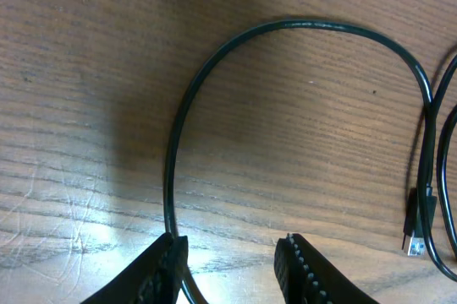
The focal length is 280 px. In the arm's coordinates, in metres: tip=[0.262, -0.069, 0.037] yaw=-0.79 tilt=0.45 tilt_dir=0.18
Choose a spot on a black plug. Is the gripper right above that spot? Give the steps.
Black plug: at (413, 246)
Spot straight below the gripper: (205, 210)
Gap right in the image ≈ 0.135 m
Gap up in the image ≈ -0.033 m
Image right, in the arm's axes = (cos(yaw), sin(yaw)) = (cos(-0.79), sin(-0.79)) = (0.704, -0.710)
Image up, in the arm's axes = (-sin(yaw), cos(yaw)) = (0.710, 0.704)
Move = gap right * image right + gap up * image up = 0.135 * (0.704, -0.710) + (-0.033) * (0.710, 0.704) = (0.072, -0.119) m
Target = tip + move = (0.262, -0.069) + (0.072, -0.119) = (0.334, -0.188) m
Length of the move = sqrt(0.072^2 + (-0.119)^2) = 0.139 m
Lined up (within 0.02 m)? 0.139 >= 0.02, so no
